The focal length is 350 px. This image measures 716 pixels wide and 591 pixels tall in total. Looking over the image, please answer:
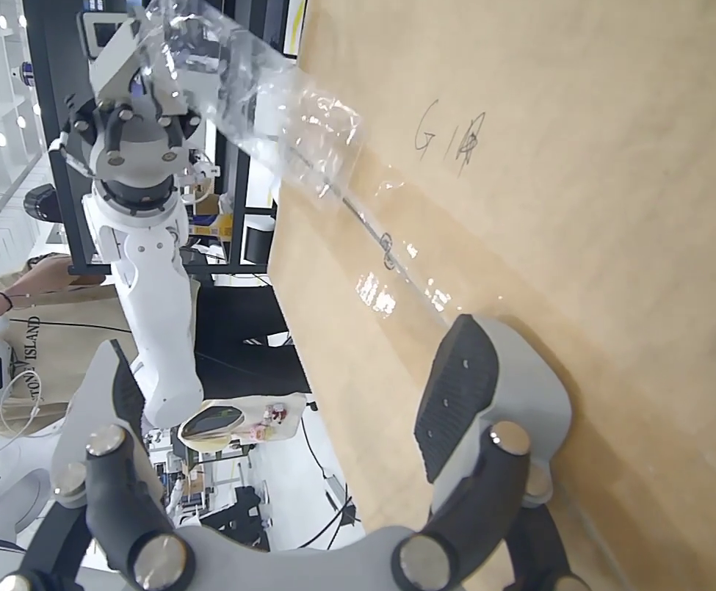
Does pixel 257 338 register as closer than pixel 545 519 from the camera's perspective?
No

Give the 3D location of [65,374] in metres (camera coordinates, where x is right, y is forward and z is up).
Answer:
(-0.700, 0.750, -0.193)

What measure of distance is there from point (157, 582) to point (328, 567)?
26 millimetres

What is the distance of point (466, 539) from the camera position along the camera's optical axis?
63 mm

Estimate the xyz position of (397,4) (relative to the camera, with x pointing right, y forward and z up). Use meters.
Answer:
(0.015, 0.133, 0.110)

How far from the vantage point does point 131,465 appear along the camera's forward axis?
6.6 centimetres

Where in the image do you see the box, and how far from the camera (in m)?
(584, 175), 0.084 m

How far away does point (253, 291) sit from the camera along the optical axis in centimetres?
112.8

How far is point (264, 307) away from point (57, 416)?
605 mm

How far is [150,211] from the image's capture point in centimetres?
31.2

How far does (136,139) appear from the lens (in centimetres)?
23.3

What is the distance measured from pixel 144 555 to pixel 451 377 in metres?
0.078

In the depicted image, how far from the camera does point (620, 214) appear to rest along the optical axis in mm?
79

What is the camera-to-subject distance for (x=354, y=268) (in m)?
0.184

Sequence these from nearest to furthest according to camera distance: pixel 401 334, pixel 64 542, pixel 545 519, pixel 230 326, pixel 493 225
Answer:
pixel 64 542, pixel 545 519, pixel 493 225, pixel 401 334, pixel 230 326

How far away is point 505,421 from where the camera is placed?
0.271ft

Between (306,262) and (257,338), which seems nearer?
(306,262)

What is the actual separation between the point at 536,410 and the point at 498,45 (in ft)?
0.311
